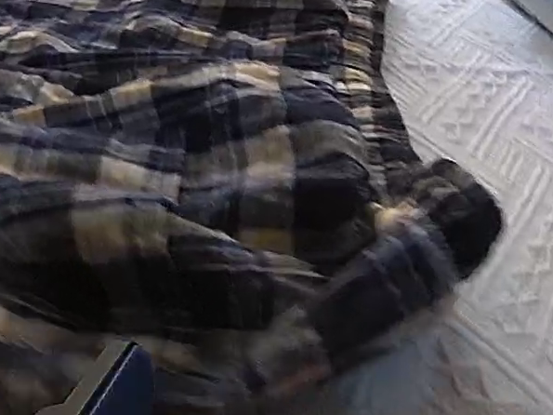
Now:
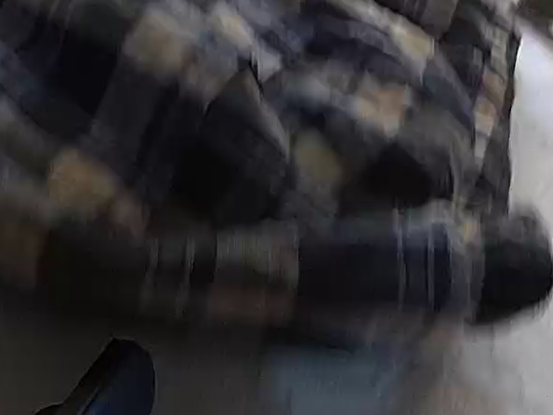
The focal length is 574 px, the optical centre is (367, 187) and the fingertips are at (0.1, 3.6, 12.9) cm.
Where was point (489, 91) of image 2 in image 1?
[352, 57]
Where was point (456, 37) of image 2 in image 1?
[311, 15]
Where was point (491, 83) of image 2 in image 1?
[352, 47]
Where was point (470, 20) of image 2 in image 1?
out of view
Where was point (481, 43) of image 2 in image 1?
[336, 9]
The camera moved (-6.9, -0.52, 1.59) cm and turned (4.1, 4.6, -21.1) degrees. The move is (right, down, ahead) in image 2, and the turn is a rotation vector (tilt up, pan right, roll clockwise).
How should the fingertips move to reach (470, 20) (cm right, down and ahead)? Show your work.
In image 1: out of view, so can't triangulate
Estimated depth ≈ 29.0 cm
Right of the camera ≈ 5.4 cm
Down from the camera ≈ -8.8 cm
From the fingertips = (right, down, depth) − fingertips = (5.4, -8.8, 29.0) − (0.1, 3.6, 12.9) = (5.3, -12.4, 16.1) cm
Is that point where the fingertips would close? no
